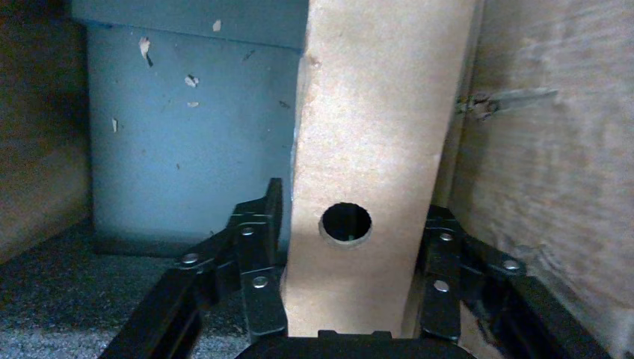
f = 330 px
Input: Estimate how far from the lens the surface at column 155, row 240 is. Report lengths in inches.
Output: roughly 11.8 inches
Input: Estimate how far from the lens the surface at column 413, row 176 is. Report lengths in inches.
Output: roughly 4.7 inches
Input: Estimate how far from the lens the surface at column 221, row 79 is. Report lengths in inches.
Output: roughly 10.6 inches
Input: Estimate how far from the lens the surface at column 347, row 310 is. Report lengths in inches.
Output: roughly 5.3 inches
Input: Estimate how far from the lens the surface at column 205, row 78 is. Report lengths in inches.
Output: roughly 10.6 inches
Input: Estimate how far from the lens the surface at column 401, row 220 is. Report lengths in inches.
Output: roughly 4.9 inches
